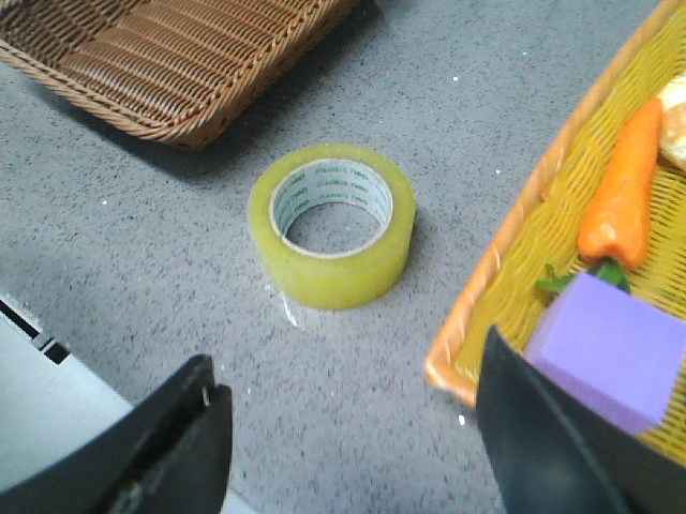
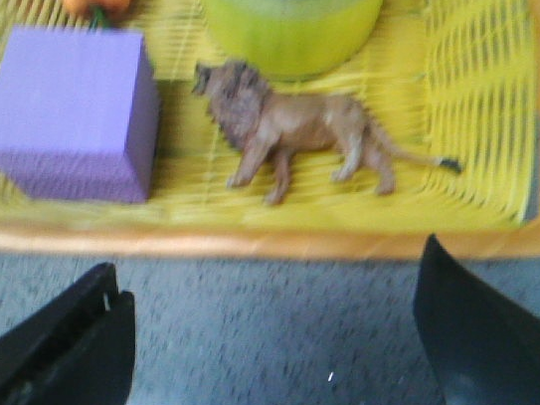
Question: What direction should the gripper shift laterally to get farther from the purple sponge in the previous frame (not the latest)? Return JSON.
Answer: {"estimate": "left"}

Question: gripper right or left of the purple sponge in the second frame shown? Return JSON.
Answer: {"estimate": "right"}

